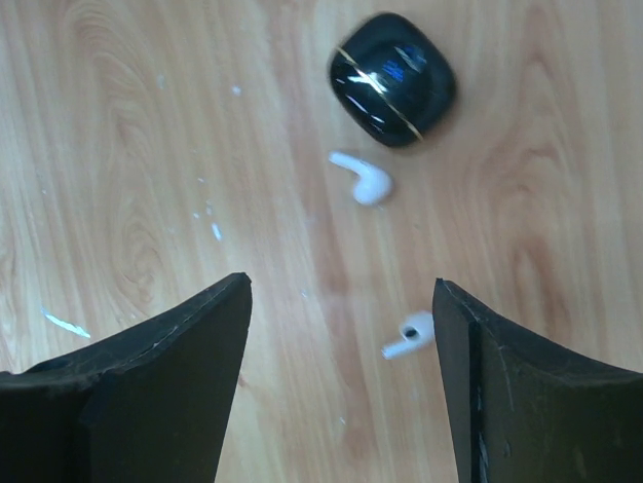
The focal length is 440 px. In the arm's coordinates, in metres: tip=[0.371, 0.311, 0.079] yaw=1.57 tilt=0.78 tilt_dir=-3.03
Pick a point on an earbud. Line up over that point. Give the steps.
Earbud: pixel (372, 189)
Spot straight below the gripper: (360, 257)
Gap right in the image: about 0.007 m
Gap up in the image: about 0.033 m
Image right, in the arm's axes = (cos(yaw), sin(yaw)) = (cos(1.57), sin(1.57)) = (0.001, 1.000)
Image up, in the arm's axes = (-sin(yaw), cos(yaw)) = (-1.000, 0.001)
Move = gap right * image right + gap up * image up = 0.007 * (0.001, 1.000) + 0.033 * (-1.000, 0.001) = (-0.033, 0.007) m
Goal = tip + move = (0.371, 0.311) + (-0.033, 0.007) = (0.338, 0.318) m
Length of the move = sqrt((-0.033)^2 + 0.007^2) = 0.034 m
Already lined up (within 0.02 m)? 0.034 >= 0.02, so no
